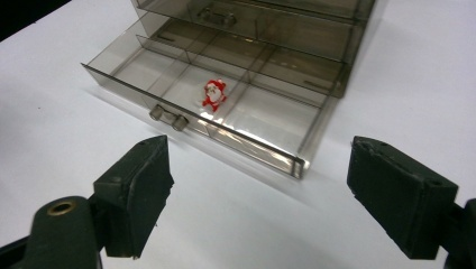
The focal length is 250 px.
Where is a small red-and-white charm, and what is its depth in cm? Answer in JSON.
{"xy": [216, 98], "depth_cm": 21.1}
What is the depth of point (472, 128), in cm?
17.9
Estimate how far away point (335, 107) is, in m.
0.204
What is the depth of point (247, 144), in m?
0.169
